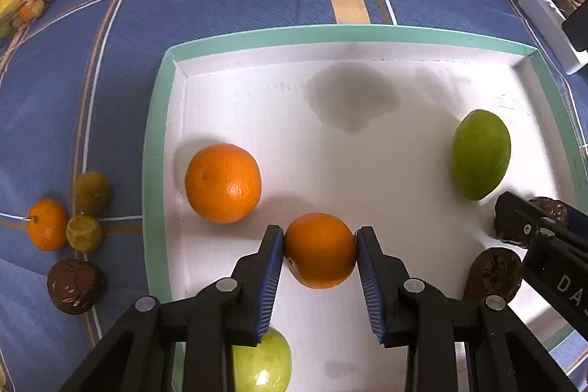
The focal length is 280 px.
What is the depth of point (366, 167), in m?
0.154
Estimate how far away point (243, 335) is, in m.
0.061
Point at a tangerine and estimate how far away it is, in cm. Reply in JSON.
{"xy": [223, 183], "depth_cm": 11.4}
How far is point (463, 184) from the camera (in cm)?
14.0
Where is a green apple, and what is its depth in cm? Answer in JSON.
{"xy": [263, 367], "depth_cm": 8.9}
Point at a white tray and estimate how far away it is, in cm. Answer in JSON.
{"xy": [348, 116], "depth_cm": 16.2}
